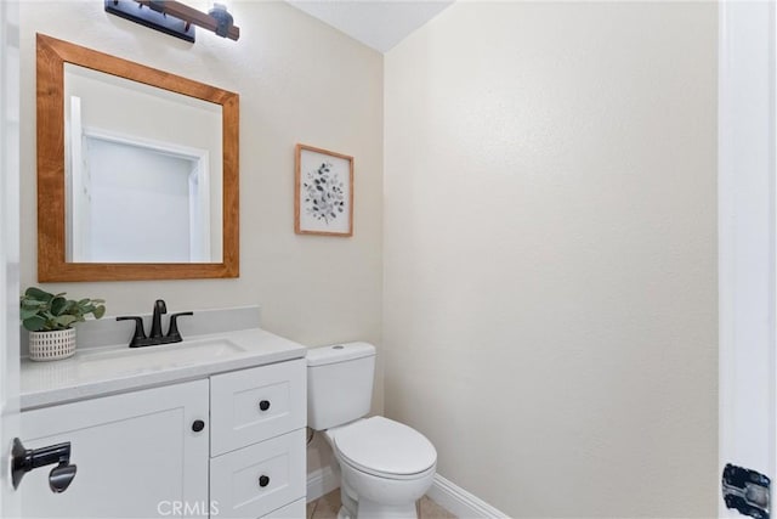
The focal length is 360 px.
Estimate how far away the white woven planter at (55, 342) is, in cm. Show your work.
Endpoints: (28, 347), (76, 343)
Physical size ≈ 14.5 cm
Size in pixels = sqrt((76 - 28)^2 + (347 - 343)^2) = 48 px
Depth = focal length * physical size / size in pixels = 360 * 14.5 / 48 = 108.8 cm
